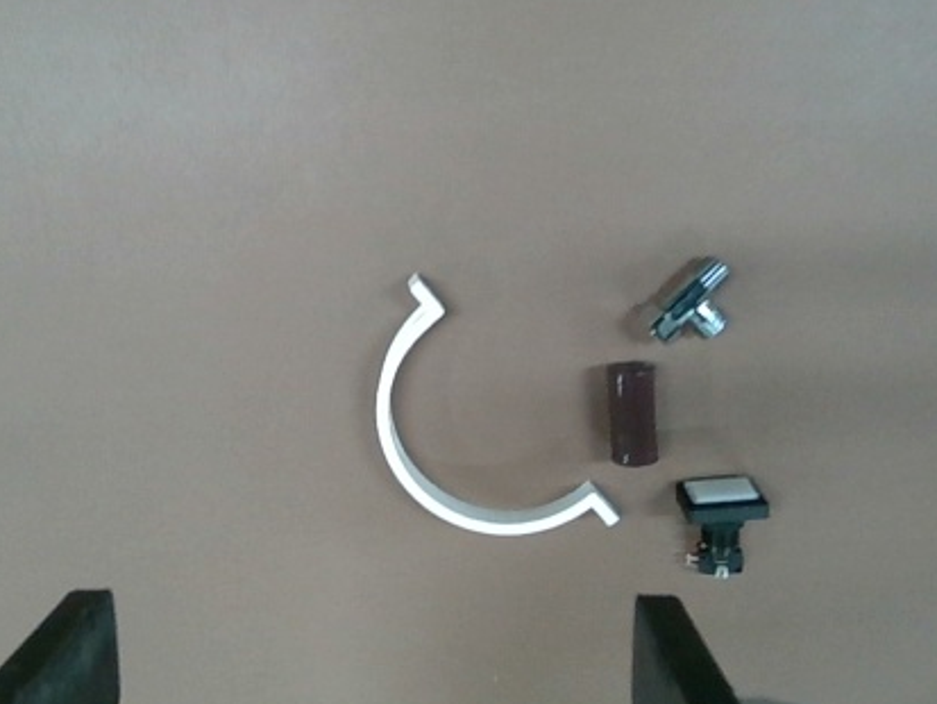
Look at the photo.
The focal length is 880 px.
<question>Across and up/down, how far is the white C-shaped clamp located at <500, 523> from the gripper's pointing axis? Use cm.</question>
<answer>right 5.5cm; down 10.7cm</answer>
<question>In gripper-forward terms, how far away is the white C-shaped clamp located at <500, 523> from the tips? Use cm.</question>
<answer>38.9cm</answer>
